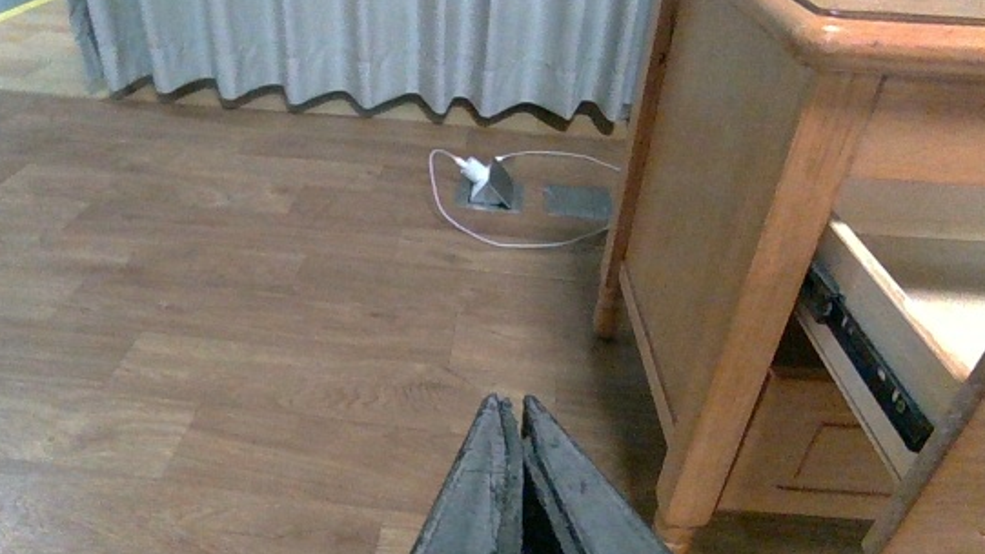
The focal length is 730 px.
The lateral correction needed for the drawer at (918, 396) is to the right.
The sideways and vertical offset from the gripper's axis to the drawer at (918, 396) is 0.236 m to the right and 0.160 m down.
